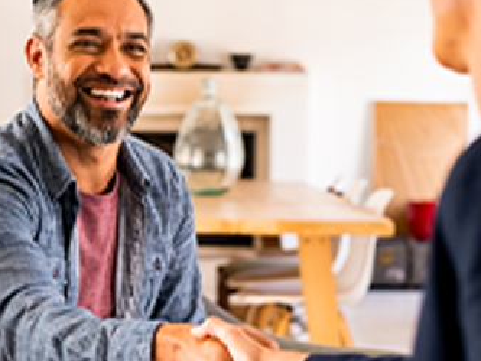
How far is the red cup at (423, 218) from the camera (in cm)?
640.6
